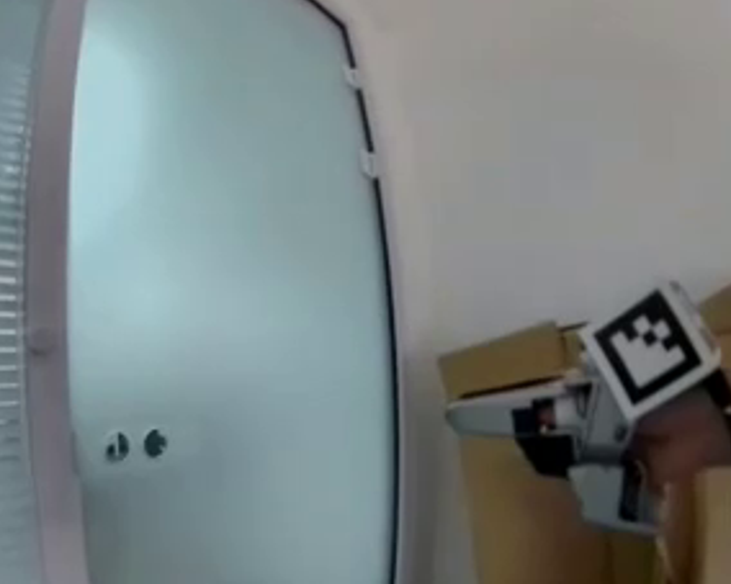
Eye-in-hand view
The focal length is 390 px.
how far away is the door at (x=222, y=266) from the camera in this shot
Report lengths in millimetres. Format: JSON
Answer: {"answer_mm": 632}
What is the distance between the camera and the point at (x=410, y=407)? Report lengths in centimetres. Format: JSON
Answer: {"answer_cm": 106.8}
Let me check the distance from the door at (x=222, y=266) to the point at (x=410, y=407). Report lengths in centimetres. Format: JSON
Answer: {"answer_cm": 66.8}
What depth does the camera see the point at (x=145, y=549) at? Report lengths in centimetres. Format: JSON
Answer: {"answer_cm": 38.8}
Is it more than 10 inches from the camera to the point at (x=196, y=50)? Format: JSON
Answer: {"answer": true}
